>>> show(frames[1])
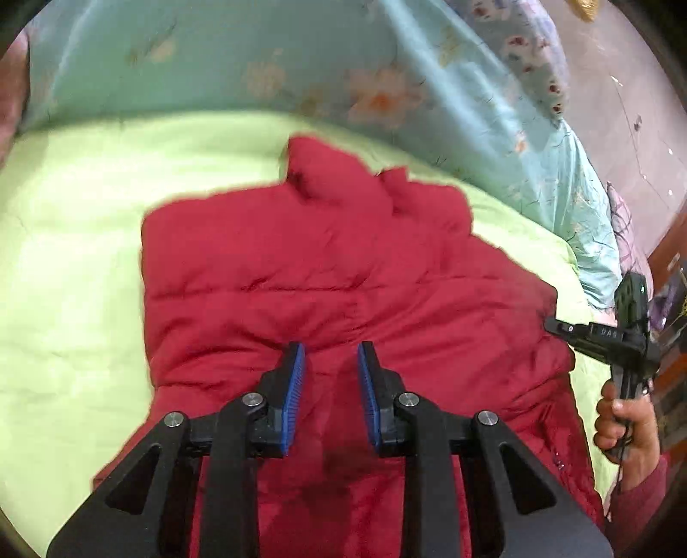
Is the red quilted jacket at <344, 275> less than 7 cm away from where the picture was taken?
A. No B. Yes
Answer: A.
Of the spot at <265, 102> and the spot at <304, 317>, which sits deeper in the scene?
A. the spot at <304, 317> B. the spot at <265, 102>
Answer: B.
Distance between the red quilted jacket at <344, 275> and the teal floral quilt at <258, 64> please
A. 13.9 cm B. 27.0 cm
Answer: B.
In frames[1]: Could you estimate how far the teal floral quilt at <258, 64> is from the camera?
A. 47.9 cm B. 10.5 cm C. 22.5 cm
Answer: C.
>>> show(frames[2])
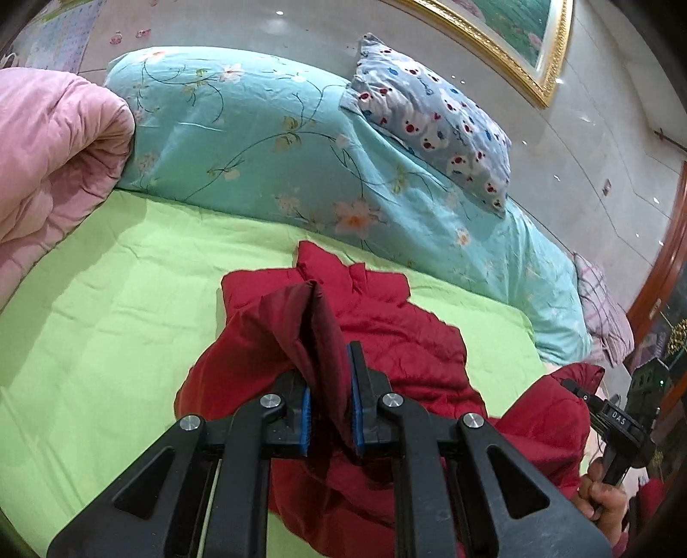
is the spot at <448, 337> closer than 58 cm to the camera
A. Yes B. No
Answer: A.
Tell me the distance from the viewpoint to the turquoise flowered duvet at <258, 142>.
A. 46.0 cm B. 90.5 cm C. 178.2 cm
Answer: A.
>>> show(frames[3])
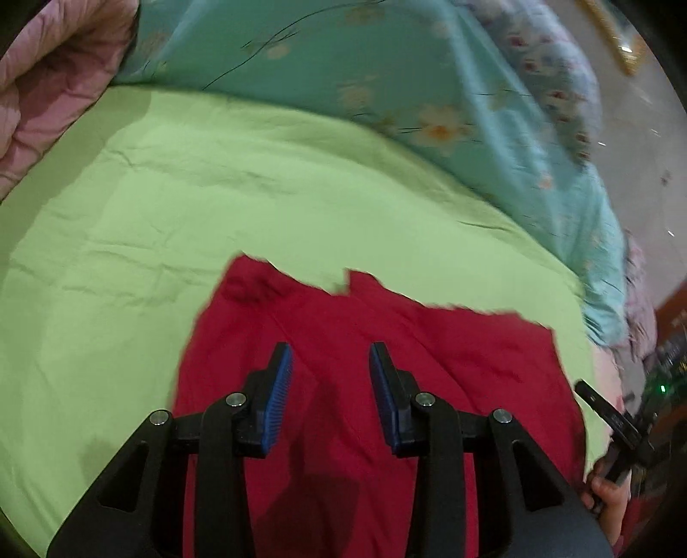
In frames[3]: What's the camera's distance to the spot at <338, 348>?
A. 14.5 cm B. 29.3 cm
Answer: A.
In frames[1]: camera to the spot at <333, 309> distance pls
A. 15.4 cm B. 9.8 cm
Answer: A.
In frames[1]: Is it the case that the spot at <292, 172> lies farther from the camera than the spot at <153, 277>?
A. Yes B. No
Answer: A.
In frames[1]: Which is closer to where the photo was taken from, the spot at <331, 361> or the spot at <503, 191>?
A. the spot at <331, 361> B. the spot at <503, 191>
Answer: A.
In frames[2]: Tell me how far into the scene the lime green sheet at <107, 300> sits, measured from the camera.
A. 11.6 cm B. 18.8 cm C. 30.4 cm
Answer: C.
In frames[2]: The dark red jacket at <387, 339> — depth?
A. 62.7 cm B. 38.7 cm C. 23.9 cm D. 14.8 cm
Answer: B.
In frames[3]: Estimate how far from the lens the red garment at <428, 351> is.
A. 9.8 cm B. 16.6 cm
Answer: B.
